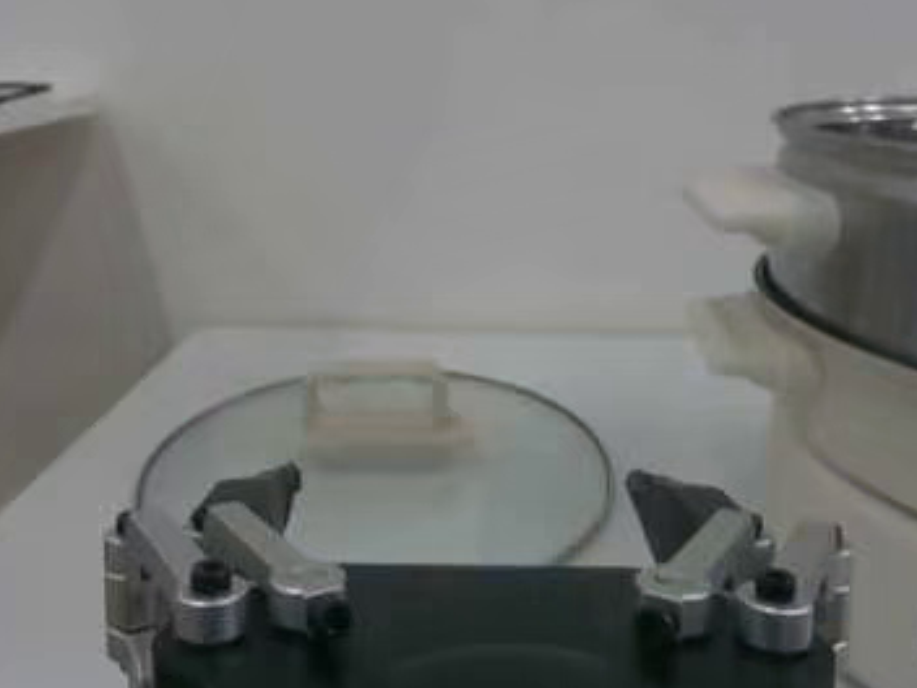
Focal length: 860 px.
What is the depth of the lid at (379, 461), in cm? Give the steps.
Real size ≈ 28.8 cm
Edges: (153, 457), (609, 467)
Size in the image = sqrt((609 - 153)^2 + (467 - 457)^2) = 456 px
Distance from the camera = focal length * real size / size in the image = 860 * 28.8 / 456 = 54.3 cm
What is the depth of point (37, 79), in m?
0.729
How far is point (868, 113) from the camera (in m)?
0.445
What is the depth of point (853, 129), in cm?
43.7
